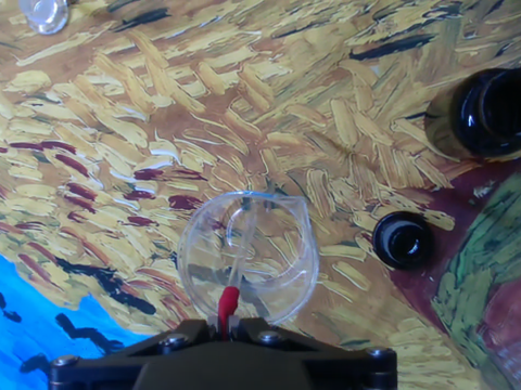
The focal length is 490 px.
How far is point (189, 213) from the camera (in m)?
0.41
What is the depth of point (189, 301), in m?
0.41
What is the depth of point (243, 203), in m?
0.40
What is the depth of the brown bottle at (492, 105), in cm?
30.0
